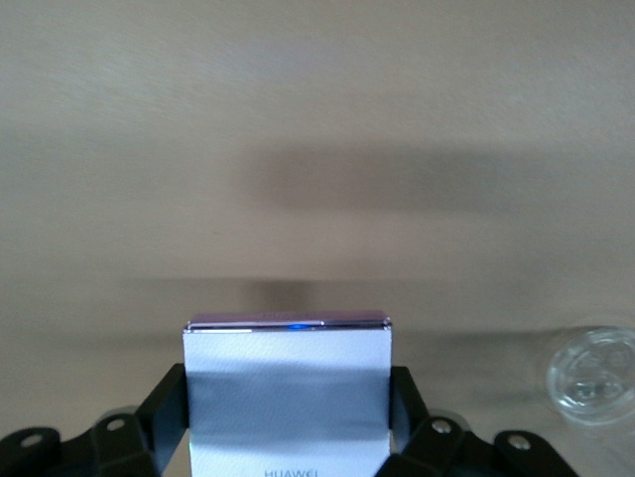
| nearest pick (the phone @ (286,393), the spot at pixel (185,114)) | the phone @ (286,393) |
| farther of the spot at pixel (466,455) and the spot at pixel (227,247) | the spot at pixel (227,247) |
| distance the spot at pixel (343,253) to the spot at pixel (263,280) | 43 mm |
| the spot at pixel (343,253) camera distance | 193 mm |
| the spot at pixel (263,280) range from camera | 196 mm |
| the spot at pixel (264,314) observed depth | 148 mm |
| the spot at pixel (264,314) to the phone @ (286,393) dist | 30 mm |
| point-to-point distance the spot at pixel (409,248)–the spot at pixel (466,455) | 107 mm |
